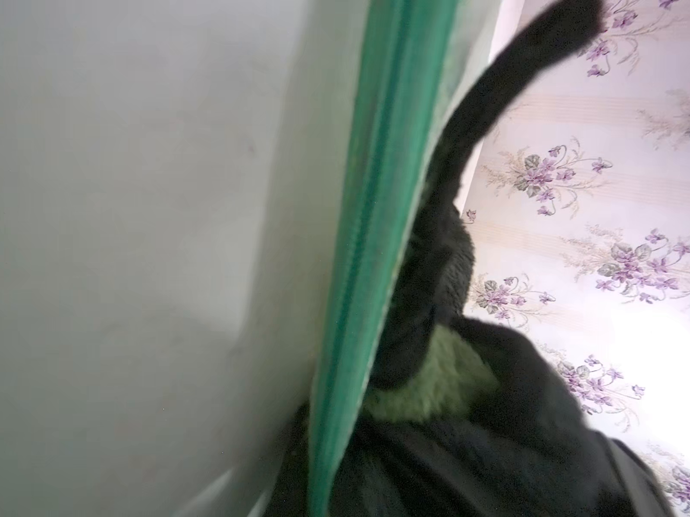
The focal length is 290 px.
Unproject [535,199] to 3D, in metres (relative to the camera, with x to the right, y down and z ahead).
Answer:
(0.354, -0.104, 0.581)

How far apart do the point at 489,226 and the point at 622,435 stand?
0.46 meters

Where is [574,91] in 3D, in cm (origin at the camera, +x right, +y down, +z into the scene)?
(38.1, -26.3, 52.2)

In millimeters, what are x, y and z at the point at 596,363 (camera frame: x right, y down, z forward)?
(482, 191, 614)

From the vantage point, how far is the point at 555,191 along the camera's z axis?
1.859 feet

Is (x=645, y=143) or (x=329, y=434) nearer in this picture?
(x=329, y=434)

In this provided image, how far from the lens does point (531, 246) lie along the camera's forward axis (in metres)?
0.60

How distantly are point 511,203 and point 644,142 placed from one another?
0.19 metres

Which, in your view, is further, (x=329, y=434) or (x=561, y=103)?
(x=561, y=103)

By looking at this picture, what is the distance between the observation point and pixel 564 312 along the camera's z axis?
612 millimetres

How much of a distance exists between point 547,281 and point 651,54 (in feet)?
1.19

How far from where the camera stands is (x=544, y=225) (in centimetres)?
58.7

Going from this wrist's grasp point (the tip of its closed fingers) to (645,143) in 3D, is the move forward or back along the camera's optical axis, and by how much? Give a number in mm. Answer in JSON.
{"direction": "forward", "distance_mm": 412}

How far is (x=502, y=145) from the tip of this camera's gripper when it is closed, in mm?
622

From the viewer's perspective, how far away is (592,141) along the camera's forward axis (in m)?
0.53

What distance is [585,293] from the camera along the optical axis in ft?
1.94

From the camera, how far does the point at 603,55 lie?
0.50 meters

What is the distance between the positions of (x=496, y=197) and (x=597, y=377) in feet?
1.26

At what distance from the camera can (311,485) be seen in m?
0.07

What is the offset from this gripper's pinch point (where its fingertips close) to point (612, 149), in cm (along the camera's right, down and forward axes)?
(44.9, -22.0, 42.8)

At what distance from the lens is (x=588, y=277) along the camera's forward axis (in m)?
0.58

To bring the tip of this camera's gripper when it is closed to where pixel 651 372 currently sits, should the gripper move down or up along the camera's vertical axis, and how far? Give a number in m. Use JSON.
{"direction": "down", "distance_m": 0.144}

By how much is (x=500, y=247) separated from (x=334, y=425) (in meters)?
0.64

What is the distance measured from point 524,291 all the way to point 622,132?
0.29 meters
